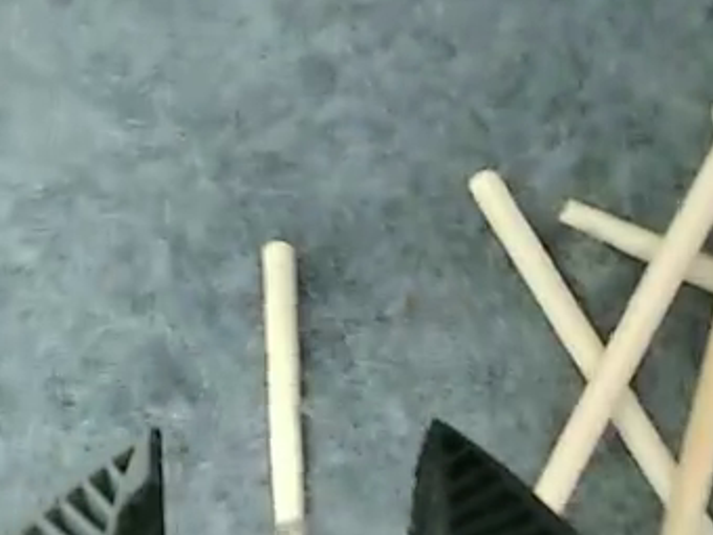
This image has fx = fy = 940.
Q: How far does the single wooden chopstick @ (286, 347) lie from the point of view of this shot? Roughly is fine.
A: The depth is 17 centimeters.
Q: The point at (93, 210): more than 30 centimeters from the lens or not? Answer yes or no.
A: No.
Q: Along the viewing direction, how far away is the point at (636, 355)? Roughly is fine.
A: It's about 17 centimeters away.
Q: How far off is the point at (430, 290) from whoever took this picture? Roughly is fine.
A: About 17 centimeters from the camera.
Q: Please tell me the depth of the point at (122, 212) as seen from the camera. Roughly is fine.
A: Close to 17 centimeters.
